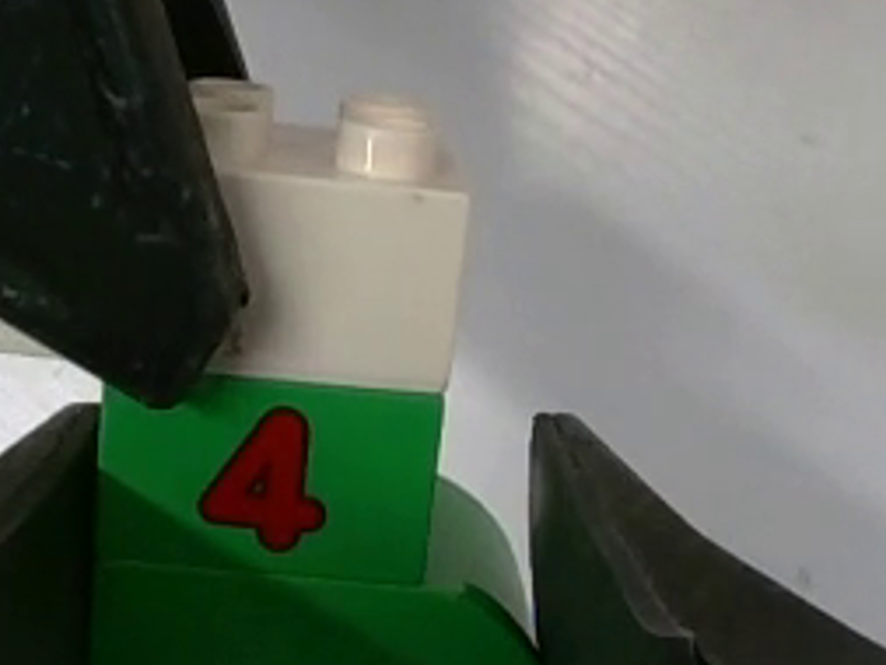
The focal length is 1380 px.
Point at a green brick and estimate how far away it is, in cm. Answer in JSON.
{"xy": [369, 442], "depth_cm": 12.5}
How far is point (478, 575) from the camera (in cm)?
13.4
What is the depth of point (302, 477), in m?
0.125
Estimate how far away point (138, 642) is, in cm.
12.8
